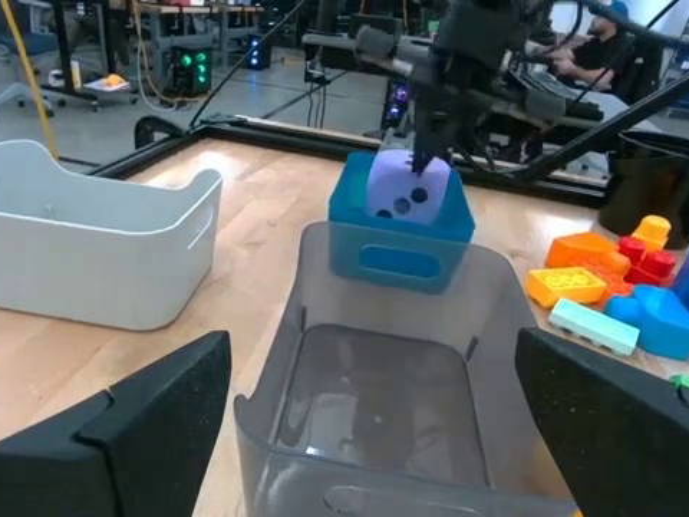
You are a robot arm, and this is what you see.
depth reading for the point at (x=171, y=124): 67.3 centimeters
estimated depth of the point at (x=587, y=206): 69.0 centimeters
camera-nearest of the empty grey bin at (x=366, y=375) and the purple die at (x=411, y=194): the empty grey bin
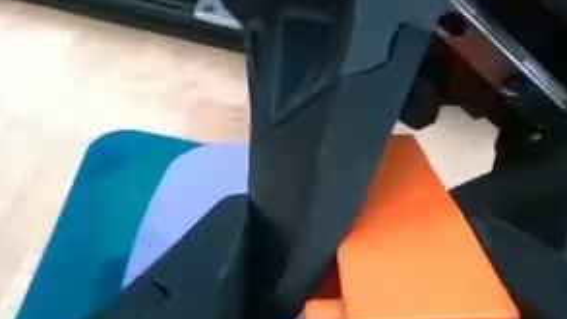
depth reading for the brick at (x=409, y=275): 7.9 centimeters
estimated depth of the point at (x=111, y=87): 40.0 centimeters
camera-nearest of the point at (x=335, y=151) and the point at (x=478, y=47): the point at (x=335, y=151)
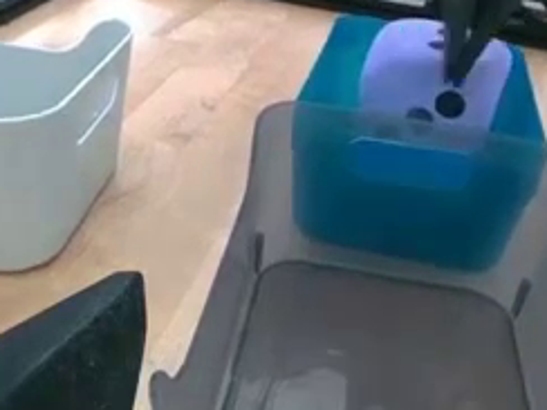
depth reading for the point at (x=14, y=314): 30.9 centimeters
estimated depth of the purple die at (x=409, y=92): 40.1 centimeters
camera-nearest of the point at (x=386, y=32) and the point at (x=57, y=361): the point at (x=57, y=361)
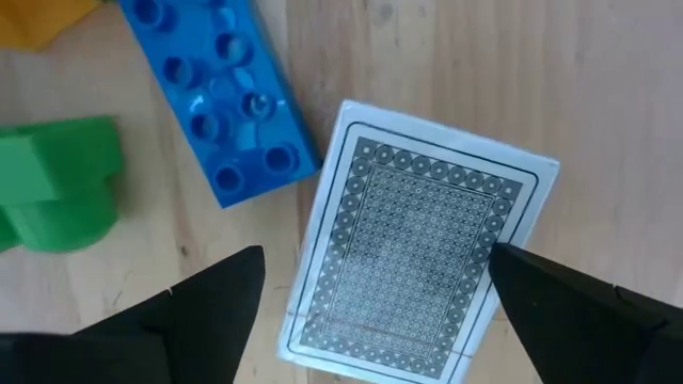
depth reading for the patterned card at (x=418, y=245): 10.4 centimeters
estimated depth of the point at (x=478, y=29): 10.0 centimeters
camera-nearest of the point at (x=19, y=301) and the point at (x=446, y=110): the point at (x=446, y=110)
